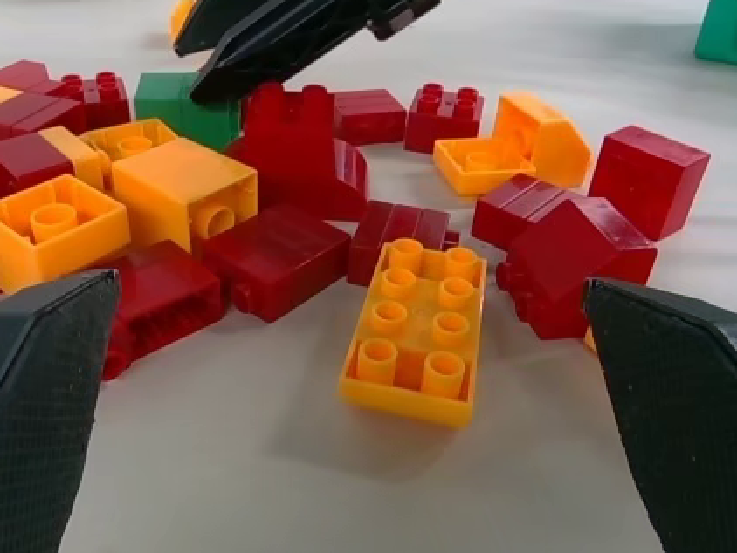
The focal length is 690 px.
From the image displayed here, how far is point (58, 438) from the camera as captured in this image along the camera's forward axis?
7.5 centimetres

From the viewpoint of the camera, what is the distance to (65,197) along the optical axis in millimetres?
212

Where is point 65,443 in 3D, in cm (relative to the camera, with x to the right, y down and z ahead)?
(-3.5, 2.0, 7.8)

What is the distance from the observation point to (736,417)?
7.3 centimetres

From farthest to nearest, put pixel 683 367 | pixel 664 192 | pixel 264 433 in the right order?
1. pixel 664 192
2. pixel 264 433
3. pixel 683 367

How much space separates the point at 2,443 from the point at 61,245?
5.73 inches

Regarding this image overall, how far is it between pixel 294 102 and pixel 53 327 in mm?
187

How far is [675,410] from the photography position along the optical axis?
83 millimetres

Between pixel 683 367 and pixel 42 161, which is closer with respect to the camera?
pixel 683 367

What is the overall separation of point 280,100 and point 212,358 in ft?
0.324

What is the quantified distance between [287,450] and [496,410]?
0.061 metres

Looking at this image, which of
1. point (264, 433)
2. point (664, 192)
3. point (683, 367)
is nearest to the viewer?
point (683, 367)

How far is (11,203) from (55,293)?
139 millimetres

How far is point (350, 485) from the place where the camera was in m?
0.173

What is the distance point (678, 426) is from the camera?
0.082m

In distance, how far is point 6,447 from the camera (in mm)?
62

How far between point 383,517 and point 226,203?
0.110m

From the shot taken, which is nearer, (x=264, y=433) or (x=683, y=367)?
(x=683, y=367)

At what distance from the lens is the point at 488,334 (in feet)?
0.741

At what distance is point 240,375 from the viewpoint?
0.201m

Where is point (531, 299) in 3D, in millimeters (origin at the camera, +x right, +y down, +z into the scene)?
(51, 7, 225)

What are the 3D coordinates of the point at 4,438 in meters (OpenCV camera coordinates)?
(-0.034, 0.015, 0.062)

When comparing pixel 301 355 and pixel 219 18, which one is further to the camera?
pixel 219 18
